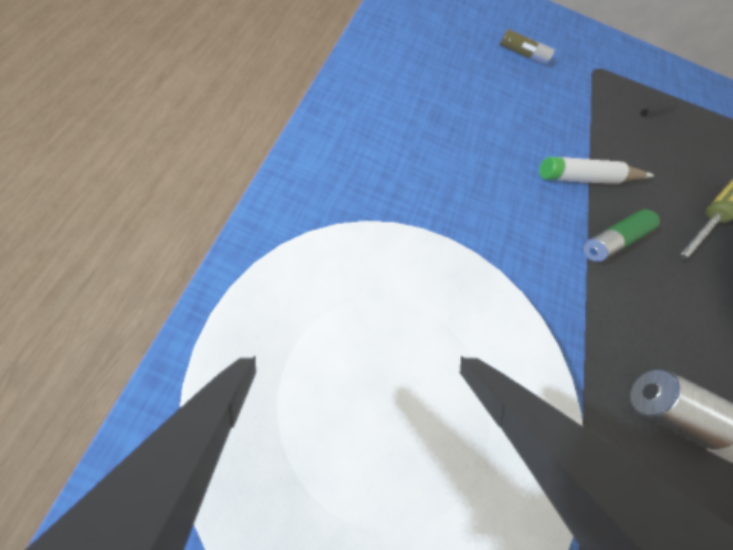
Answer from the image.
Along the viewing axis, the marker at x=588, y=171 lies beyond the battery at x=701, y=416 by 8.4 centimetres.
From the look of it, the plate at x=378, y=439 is 19.9 centimetres from the camera.
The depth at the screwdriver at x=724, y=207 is 32.9 centimetres.
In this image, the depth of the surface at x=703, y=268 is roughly 31.8 centimetres.
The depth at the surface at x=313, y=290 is 21.7 centimetres.
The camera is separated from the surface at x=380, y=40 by 33.6 centimetres.
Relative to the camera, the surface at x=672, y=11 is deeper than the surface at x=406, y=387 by 41.8 centimetres.
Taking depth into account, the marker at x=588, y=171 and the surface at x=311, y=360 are 27.0 centimetres apart.
